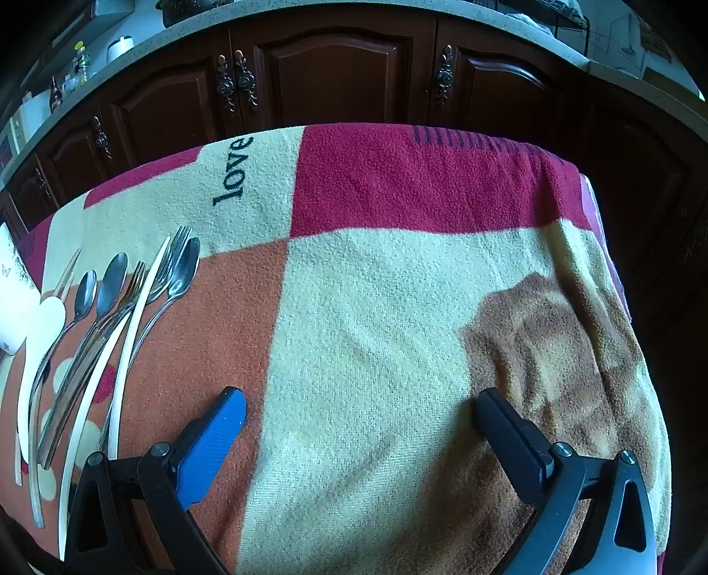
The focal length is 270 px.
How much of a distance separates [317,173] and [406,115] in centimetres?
45.8

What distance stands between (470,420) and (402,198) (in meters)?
0.134

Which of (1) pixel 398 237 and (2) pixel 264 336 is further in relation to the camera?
(1) pixel 398 237

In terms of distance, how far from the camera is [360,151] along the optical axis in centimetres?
16.2

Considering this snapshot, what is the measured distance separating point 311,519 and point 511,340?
12.3cm

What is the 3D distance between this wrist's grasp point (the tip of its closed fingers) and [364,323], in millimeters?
33

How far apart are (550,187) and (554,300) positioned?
0.096m

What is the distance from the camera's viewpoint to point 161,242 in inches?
6.39

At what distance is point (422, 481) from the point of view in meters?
0.089

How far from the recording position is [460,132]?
0.554ft

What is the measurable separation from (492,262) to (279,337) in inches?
5.15

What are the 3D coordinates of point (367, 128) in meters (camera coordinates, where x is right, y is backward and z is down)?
(0.008, -0.164, -0.135)

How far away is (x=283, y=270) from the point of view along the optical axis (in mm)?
149

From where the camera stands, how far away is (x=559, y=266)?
0.485ft

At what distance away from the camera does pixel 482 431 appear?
0.095m

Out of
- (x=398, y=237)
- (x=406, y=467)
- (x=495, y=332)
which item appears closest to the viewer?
(x=406, y=467)

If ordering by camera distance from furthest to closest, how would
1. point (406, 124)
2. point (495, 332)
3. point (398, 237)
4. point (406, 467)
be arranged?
1. point (406, 124)
2. point (398, 237)
3. point (495, 332)
4. point (406, 467)

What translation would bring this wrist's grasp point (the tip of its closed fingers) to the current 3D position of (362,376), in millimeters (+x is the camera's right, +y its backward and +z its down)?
(1, 13, -10)

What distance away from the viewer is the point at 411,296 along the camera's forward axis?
5.51 inches

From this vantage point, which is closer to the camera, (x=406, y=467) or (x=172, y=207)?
(x=406, y=467)

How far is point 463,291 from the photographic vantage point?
0.465ft

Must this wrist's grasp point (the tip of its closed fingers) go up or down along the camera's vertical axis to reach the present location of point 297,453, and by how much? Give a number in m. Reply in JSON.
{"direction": "down", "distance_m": 0.018}

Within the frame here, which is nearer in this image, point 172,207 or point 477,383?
point 477,383

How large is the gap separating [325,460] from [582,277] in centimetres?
19.1

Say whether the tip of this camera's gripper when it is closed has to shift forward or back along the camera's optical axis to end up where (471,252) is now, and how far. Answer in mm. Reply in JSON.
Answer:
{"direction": "forward", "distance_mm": 26}

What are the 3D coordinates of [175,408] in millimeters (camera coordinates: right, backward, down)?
(-86, -104, 45)

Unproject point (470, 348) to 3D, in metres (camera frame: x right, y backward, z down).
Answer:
(0.055, -0.123, 0.016)
